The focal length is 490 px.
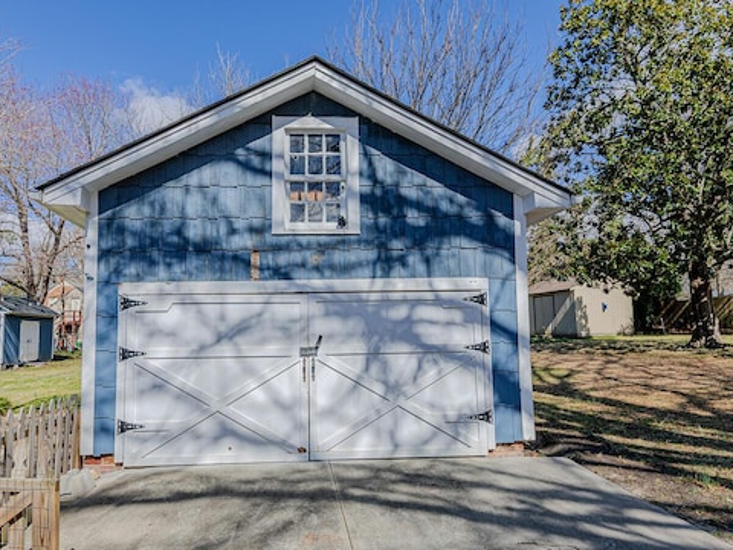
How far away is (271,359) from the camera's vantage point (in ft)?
19.0

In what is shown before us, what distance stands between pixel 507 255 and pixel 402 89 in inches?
427

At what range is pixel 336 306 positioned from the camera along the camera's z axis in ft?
19.7

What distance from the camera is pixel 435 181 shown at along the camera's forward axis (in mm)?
6306

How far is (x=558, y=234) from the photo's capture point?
19.9m

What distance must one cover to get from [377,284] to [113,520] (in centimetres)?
368

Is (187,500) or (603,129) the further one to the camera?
(603,129)

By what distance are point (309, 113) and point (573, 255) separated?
42.7 ft

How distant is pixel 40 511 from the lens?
2.83m

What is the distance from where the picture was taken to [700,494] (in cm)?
495

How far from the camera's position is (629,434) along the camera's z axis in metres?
7.27

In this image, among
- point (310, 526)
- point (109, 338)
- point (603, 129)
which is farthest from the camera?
point (603, 129)

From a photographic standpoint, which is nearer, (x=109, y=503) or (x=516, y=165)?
(x=109, y=503)

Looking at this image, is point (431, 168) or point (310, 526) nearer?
point (310, 526)

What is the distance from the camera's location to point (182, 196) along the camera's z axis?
5781 millimetres

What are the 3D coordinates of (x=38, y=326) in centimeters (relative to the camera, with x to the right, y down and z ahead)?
(-1463, 228, 2057)

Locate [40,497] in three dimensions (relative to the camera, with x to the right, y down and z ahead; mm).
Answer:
(-2014, 1373, 2846)

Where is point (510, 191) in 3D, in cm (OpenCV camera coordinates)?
(182, -106, 643)

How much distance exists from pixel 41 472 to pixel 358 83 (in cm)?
538

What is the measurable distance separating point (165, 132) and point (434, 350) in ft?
13.6

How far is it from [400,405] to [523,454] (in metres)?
1.62

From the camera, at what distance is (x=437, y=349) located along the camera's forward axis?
20.3 feet

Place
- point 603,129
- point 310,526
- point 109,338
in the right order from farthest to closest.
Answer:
point 603,129 → point 109,338 → point 310,526
